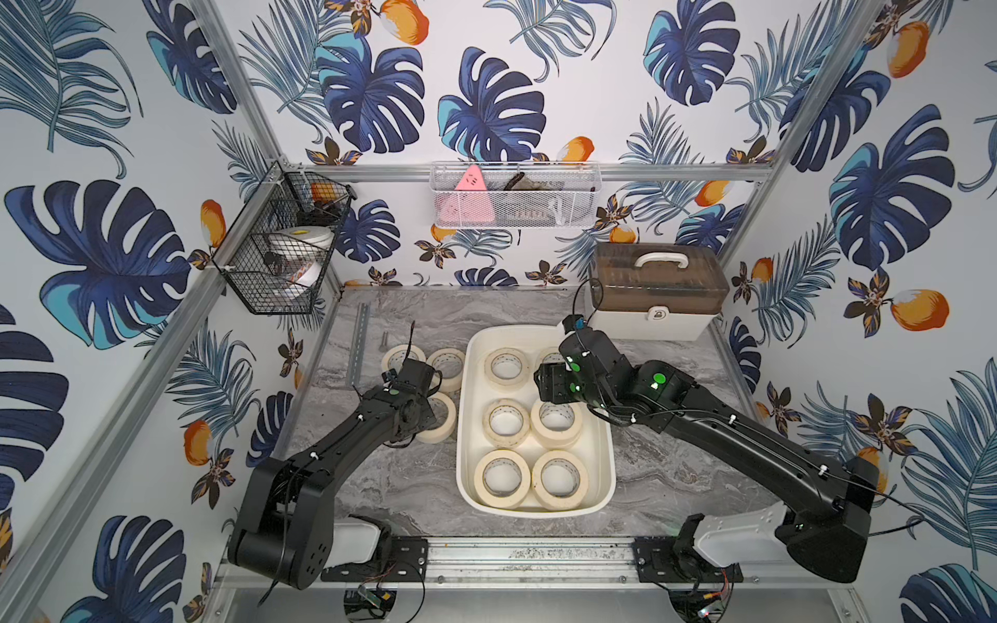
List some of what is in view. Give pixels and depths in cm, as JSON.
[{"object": "brown lidded storage box", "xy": [660, 292], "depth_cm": 97.0}, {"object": "black wire basket", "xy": [277, 252], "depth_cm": 82.4}, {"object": "white object in basket", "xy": [294, 252], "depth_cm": 82.2}, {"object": "pink triangular object", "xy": [470, 203], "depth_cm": 88.6}, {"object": "aluminium base rail", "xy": [483, 561], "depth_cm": 76.8}]
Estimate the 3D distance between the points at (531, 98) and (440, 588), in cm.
101.2
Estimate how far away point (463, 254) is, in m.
1.169
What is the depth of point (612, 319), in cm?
102.5
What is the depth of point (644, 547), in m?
0.769
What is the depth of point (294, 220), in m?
0.944
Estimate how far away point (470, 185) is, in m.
0.902
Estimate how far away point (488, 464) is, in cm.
81.3
